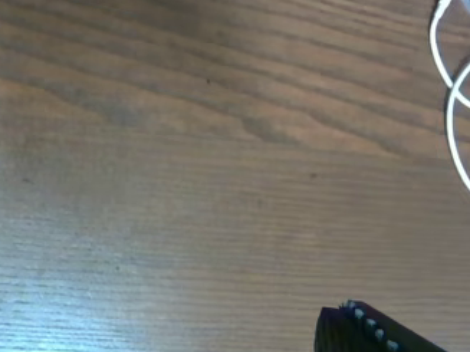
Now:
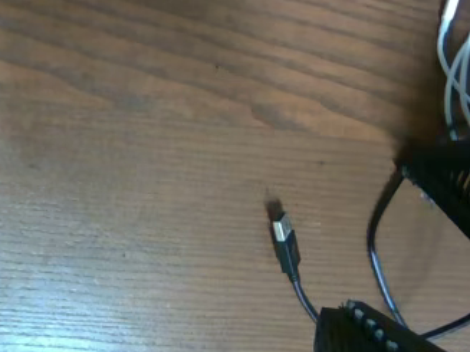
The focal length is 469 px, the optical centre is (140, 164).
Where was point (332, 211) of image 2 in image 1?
[324, 223]
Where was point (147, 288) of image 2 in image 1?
[141, 300]
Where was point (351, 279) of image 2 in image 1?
[344, 290]
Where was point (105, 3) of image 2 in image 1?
[98, 19]
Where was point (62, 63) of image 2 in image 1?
[56, 79]
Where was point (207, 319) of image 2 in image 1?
[201, 331]
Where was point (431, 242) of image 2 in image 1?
[423, 252]
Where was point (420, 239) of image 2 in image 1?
[411, 249]
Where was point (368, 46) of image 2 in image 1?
[358, 60]
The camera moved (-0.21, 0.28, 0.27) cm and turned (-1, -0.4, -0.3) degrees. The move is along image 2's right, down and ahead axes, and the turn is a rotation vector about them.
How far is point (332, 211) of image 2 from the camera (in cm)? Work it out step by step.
In image 1: (324, 223)
Lens distortion: small
Without the rotation = (324, 223) rotated by (1, 0.4, 0.3) degrees = (327, 216)
Disparity in x = 327 - 332 = -5 px, too small to triangulate
Estimated depth ≈ 27.9 cm
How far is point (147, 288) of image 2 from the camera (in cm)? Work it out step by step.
In image 1: (141, 300)
Lens distortion: small
Without the rotation = (141, 300) rotated by (1, 0.4, 0.3) degrees = (144, 291)
Disparity in x = 144 - 147 = -3 px, too small to triangulate
Estimated depth ≈ 25.6 cm
